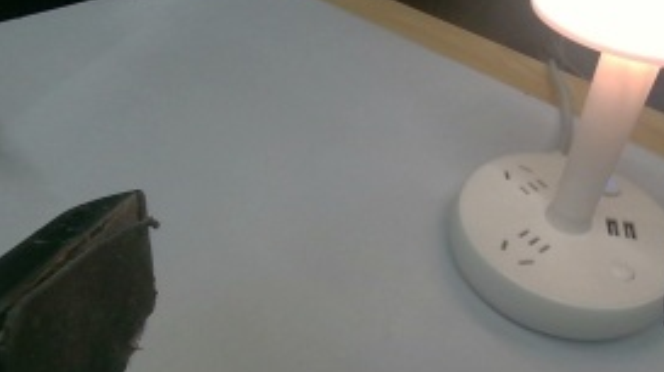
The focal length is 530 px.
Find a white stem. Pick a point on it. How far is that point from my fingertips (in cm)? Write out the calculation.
Where the fingertips would meet: at (396, 212), depth ≈ 11.2 cm
White stem: at (626, 79), depth ≈ 21.3 cm
Ahead = object depth - fingertip depth = 21.3 - 11.2 = 10.1 cm
Right of the fingertips ≈ 10.1 cm
Down from the fingertips ≈ -4.8 cm
Total distance = √(ahead² + right² + down²) = √(10.1² + 10.1² + (-4.8)²) = 15.1 cm
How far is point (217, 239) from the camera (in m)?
0.30
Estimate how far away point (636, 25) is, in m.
0.18
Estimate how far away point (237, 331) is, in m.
0.25
